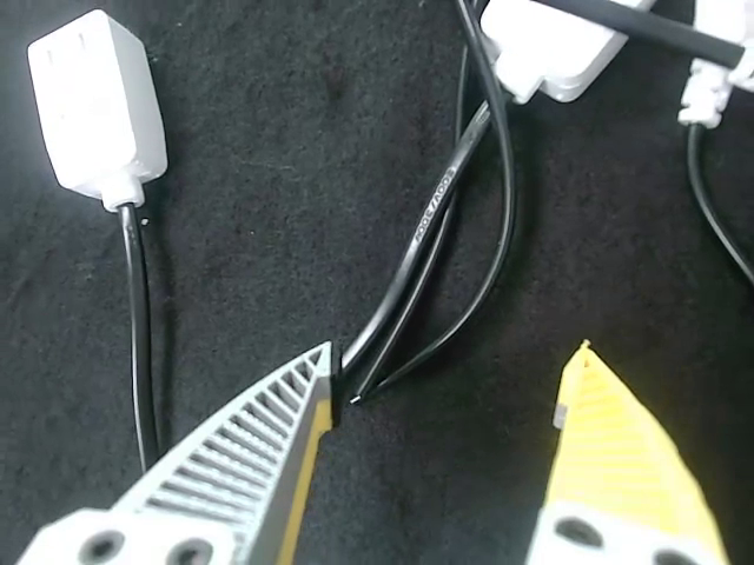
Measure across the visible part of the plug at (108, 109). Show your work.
Physical size ≈ 3.3 cm
Opposite edges: (42, 125), (156, 98)
Size in the image = √((156 − 42)² + (125 − 98)²) = 117 px
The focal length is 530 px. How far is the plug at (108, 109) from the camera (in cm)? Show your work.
Distance = focal length × physical size / size in the image = 530 × 3.3 / 117 = 14.9 cm
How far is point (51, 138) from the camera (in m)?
0.15
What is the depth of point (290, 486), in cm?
9.3
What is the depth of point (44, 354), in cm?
17.0
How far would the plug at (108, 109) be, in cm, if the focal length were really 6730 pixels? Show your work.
Distance = focal length × physical size / size in the image = 6730 × 3.3 / 117 = 189.8 cm
